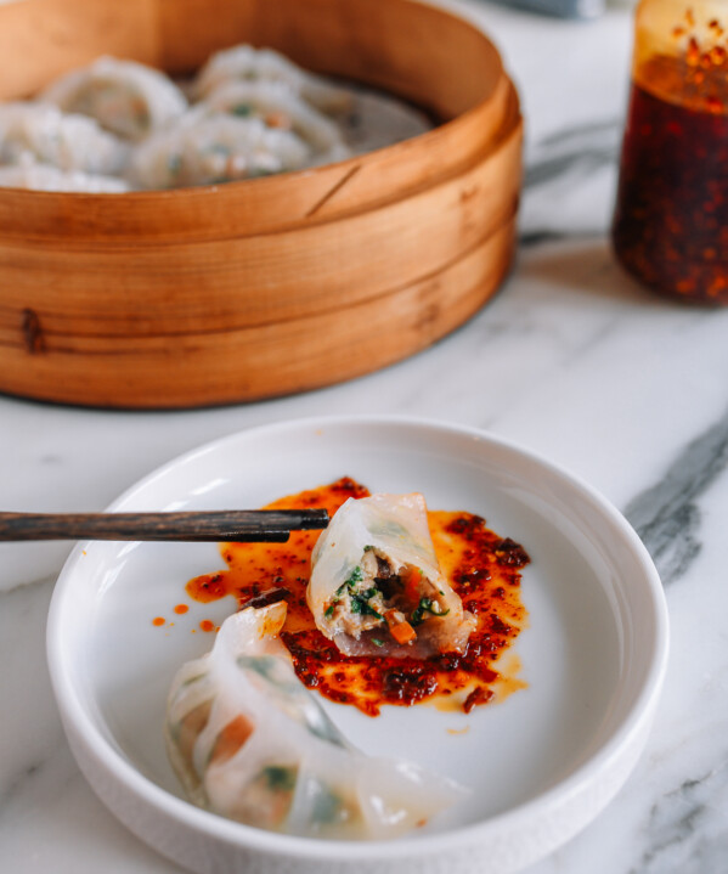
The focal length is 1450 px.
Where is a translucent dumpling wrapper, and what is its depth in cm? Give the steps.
Position in the image: (282, 746)
Edge pixels: (178, 674), (408, 829)
Span in pixels = √((408 − 178)² + (829 − 674)²) = 277 px
Actual span ≈ 7.3 cm
Depth = focal length × actual span / span in pixels = 1450 × 7.3 / 277 = 38.2 cm
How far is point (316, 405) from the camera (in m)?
0.556
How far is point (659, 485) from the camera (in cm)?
50.9
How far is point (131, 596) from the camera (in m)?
0.451
